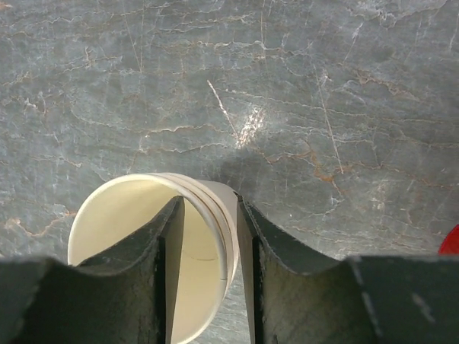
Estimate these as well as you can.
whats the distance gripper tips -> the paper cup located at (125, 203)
Something like 5.9 cm.

